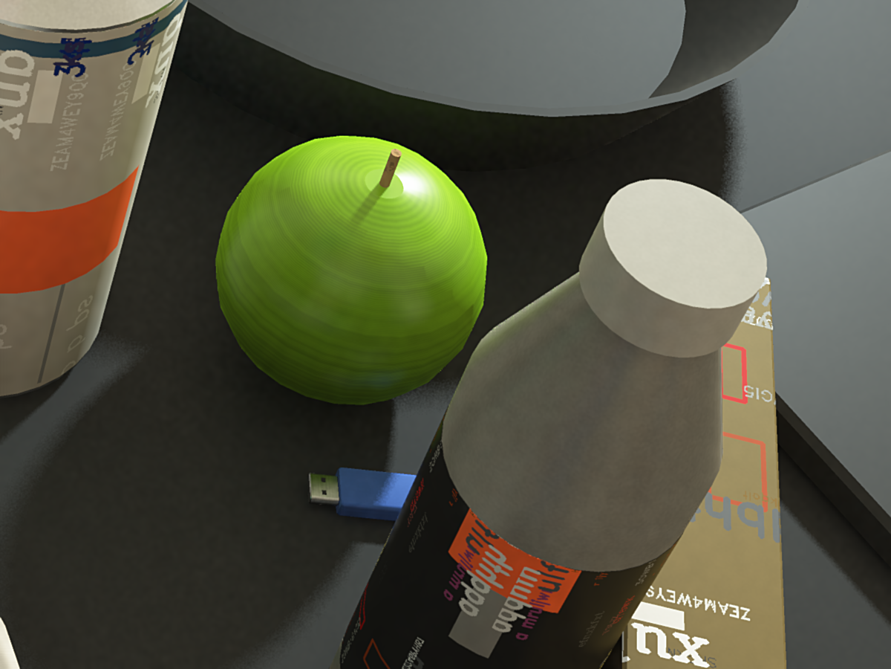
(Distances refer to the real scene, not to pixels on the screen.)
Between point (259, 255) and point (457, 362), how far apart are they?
77mm

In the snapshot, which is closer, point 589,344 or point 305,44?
point 589,344

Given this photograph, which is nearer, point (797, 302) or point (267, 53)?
point (267, 53)

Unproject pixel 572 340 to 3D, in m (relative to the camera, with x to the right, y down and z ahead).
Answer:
(0.022, 0.001, 0.401)

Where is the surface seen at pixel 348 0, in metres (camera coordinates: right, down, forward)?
(-0.028, -0.095, 0.649)

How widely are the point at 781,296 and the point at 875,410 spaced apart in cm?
4.1

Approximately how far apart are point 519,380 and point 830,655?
17.3 centimetres

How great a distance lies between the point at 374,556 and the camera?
0.527m

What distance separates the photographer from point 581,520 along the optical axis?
1.344 ft

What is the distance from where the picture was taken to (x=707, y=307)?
1.258 feet

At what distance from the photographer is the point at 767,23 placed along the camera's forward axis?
2.111 feet

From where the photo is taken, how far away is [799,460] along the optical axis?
581 millimetres

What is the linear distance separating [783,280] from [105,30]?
0.235 metres

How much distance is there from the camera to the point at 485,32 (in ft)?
2.156

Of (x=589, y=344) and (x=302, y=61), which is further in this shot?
(x=302, y=61)

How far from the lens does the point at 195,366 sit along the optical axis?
0.549m

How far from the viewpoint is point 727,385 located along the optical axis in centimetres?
52.5
